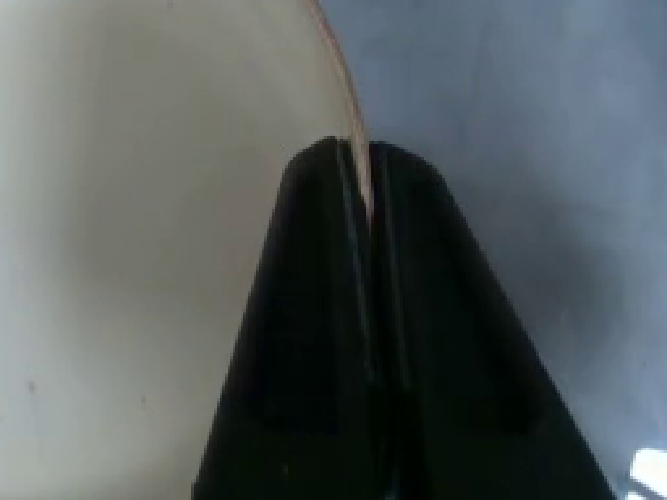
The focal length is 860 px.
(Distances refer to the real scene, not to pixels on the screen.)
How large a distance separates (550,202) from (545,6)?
177 mm

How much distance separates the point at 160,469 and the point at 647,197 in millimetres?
679

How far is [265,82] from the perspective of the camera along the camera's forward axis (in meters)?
0.158

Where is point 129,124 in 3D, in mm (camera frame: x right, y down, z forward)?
(-42, -26, 175)

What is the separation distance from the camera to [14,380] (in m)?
0.178

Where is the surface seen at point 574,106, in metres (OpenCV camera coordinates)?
(0.214, -0.129, 0.768)

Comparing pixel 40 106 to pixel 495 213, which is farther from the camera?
pixel 495 213

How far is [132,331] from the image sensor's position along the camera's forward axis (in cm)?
17.4

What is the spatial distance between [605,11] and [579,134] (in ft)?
0.359

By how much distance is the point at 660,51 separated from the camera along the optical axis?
740 mm

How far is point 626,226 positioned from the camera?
30.45 inches

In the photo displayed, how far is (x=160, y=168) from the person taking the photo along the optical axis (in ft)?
0.566

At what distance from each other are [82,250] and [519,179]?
2.158ft

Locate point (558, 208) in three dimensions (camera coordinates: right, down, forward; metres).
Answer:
(0.204, -0.039, 0.788)

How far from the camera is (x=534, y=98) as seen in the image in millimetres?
777

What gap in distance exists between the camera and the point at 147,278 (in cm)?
17.4

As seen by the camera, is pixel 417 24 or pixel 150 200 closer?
pixel 150 200

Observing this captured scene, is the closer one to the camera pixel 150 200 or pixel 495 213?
pixel 150 200

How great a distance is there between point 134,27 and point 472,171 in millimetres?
657

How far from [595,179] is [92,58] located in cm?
66.3

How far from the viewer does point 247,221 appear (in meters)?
0.164
